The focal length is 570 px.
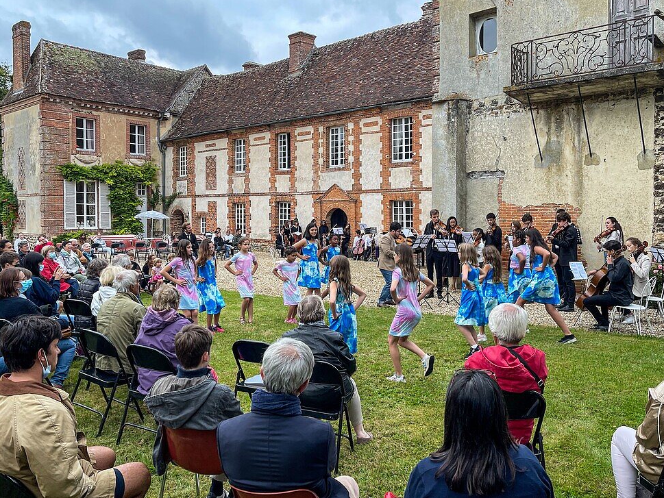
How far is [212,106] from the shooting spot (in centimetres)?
3072

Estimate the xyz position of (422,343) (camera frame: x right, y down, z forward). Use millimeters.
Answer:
(1385, 1449, 8784)

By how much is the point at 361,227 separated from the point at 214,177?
989 cm

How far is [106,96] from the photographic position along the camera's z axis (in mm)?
28749

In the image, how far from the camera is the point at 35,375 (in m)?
2.98

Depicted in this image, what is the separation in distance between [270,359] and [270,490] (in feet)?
2.03

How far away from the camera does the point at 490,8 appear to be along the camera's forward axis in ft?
47.4

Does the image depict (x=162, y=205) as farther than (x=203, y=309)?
Yes

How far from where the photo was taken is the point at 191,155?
100 feet

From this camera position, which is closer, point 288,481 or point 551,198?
point 288,481

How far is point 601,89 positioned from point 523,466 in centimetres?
1231

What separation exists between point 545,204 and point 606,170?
154 cm

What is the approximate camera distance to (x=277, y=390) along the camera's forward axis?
285cm

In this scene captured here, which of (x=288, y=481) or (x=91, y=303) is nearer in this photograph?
(x=288, y=481)

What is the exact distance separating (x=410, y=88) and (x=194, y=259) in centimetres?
1445

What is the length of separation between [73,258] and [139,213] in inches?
744

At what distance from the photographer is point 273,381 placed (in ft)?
9.34

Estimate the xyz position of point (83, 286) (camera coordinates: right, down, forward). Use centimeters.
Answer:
(-362, 55, 834)

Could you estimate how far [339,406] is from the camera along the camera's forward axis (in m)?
4.38

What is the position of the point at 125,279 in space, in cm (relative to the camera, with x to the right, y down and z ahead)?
(-215, 32, 596)

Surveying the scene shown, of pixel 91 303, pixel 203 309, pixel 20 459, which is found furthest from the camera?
pixel 203 309

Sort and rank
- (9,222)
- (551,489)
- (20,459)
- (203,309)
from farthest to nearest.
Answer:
(9,222), (203,309), (20,459), (551,489)

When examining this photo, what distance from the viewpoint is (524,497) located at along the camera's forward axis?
7.01ft
